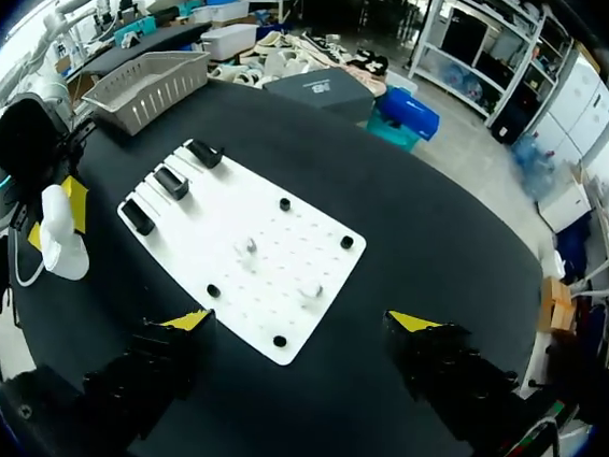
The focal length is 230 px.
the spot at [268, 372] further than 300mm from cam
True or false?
False

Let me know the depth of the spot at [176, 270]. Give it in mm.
214mm

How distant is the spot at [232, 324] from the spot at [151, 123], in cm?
40.9cm

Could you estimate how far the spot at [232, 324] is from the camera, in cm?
19.6cm

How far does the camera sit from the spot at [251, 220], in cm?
24.6cm

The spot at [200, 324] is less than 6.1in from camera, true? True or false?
True

